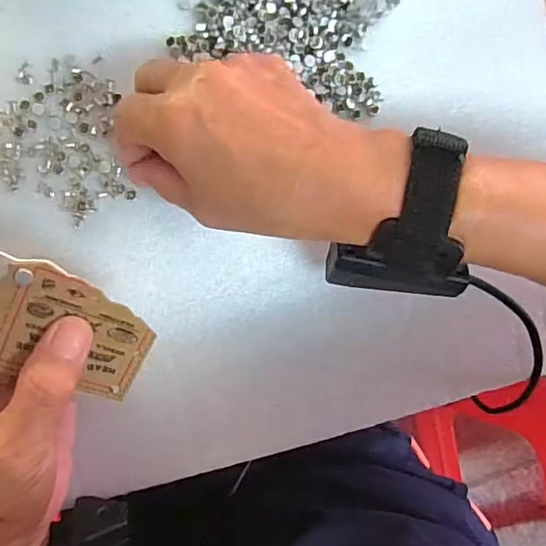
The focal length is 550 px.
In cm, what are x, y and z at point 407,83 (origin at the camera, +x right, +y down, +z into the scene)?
(8.0, -11.3, 34.3)

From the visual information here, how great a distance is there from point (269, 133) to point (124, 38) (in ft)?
0.469

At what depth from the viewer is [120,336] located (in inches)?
9.66

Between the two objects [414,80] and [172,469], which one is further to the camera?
[414,80]

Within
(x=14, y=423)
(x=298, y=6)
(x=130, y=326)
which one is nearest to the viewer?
(x=14, y=423)

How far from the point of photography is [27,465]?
218mm

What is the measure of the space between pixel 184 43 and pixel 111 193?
97 mm

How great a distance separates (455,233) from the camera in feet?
0.741

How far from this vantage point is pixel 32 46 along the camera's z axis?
0.316 meters

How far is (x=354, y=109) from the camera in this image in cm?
33.4

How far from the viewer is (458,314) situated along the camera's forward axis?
1.081 ft

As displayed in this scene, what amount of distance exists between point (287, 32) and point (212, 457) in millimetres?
248

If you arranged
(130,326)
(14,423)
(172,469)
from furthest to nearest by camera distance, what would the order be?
(172,469) → (130,326) → (14,423)

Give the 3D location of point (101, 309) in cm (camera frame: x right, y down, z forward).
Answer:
(-7.5, 1.7, 23.6)

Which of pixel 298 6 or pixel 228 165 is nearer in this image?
pixel 228 165

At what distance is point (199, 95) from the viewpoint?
0.240 metres

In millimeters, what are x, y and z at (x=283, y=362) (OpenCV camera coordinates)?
(6, 53, 316)

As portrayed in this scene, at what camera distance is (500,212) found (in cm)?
22.1

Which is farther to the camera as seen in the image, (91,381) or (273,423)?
(273,423)

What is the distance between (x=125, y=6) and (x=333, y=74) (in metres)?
0.127

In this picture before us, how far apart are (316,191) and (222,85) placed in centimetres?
6.3

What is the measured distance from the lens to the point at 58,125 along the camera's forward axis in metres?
0.311

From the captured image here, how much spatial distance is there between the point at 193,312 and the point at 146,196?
71 mm
